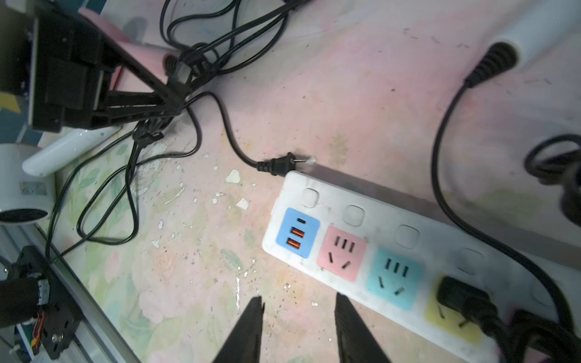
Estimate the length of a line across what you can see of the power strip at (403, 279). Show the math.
True span ≈ 7.7 cm
Edge pixels: (384, 315), (435, 221)
Apparent span = √((435 - 384)² + (315 - 221)²) = 107 px
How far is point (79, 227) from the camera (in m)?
0.332
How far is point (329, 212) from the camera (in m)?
0.180
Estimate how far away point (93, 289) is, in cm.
30.3
